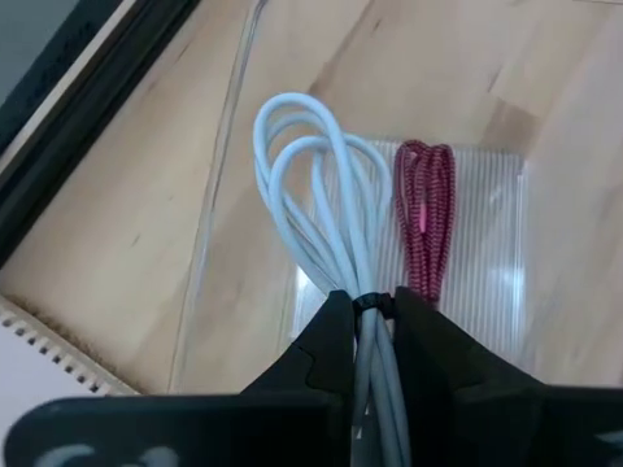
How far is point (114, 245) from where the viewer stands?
25.3 centimetres

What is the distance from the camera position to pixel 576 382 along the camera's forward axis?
0.21 metres

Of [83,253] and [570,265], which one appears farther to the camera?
[83,253]

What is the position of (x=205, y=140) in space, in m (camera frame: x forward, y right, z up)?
(0.265, -0.066, 0.058)

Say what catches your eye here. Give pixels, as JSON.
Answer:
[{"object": "white cable", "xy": [322, 195]}, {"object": "maroon cable", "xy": [423, 213]}]

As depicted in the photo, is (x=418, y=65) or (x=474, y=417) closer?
(x=474, y=417)

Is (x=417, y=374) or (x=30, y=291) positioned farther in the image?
(x=30, y=291)

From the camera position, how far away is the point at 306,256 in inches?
4.29

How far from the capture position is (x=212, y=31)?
0.29 metres

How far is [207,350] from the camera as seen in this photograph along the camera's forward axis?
23.2cm

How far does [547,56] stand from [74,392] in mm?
341

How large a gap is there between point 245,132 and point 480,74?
15.2 cm

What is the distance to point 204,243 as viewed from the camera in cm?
24.8

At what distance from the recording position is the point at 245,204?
0.25 m

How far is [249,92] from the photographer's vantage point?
27.3cm

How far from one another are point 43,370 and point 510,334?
0.26 m

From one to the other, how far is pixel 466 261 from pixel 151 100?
220mm

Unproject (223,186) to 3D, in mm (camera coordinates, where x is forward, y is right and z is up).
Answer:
(256, -52, 28)
